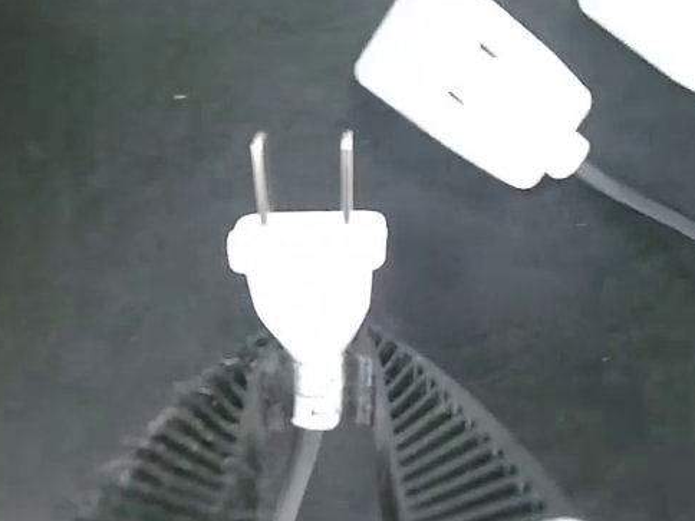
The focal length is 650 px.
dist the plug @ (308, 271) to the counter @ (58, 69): 0.091 m
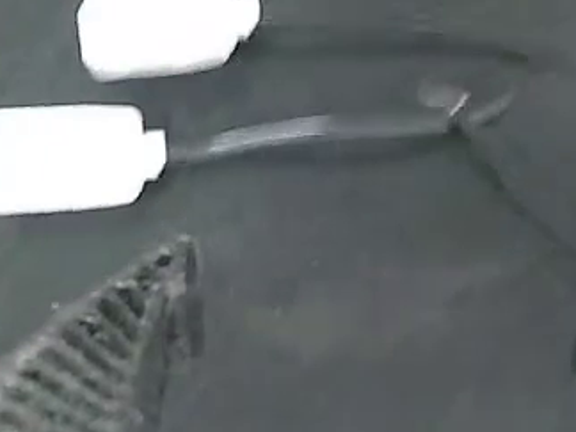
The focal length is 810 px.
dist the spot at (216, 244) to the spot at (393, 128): 0.077 m
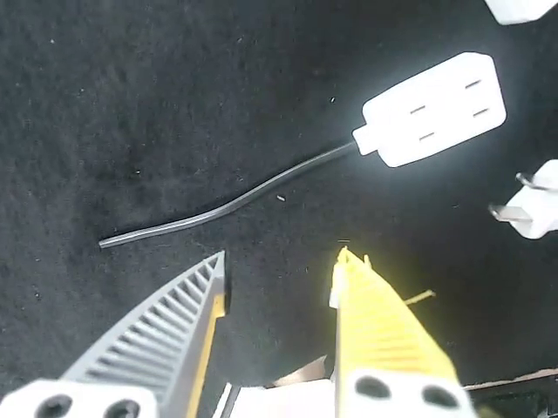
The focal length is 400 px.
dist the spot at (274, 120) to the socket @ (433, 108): 0.064 m
